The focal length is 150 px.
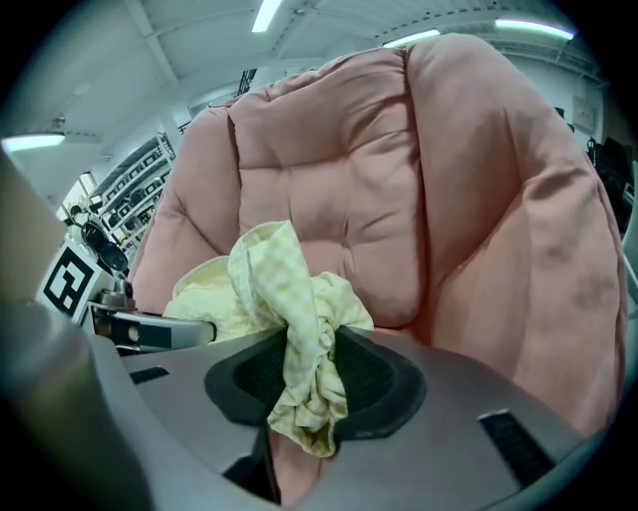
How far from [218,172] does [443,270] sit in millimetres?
416

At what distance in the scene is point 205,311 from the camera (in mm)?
133

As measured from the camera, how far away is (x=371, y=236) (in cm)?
19.8

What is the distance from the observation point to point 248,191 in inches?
10.69

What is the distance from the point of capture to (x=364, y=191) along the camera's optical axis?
0.648ft

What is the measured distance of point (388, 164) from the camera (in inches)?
7.02

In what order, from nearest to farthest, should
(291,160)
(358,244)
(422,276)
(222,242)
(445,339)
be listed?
1. (445,339)
2. (422,276)
3. (358,244)
4. (291,160)
5. (222,242)

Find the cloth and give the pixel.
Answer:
(299, 368)

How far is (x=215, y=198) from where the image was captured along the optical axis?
0.26 meters

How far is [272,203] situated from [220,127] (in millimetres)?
229

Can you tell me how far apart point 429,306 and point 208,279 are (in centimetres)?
28.0

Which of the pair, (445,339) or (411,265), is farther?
(411,265)

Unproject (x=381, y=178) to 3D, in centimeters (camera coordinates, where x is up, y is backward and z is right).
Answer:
(9.9, -18.2, 8.6)

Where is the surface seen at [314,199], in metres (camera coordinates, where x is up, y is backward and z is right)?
(0.087, -0.240, -0.005)

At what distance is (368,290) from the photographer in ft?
0.66

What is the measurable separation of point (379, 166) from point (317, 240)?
15.2 centimetres

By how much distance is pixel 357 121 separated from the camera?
0.18m

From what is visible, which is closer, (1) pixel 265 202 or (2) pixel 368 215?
(2) pixel 368 215
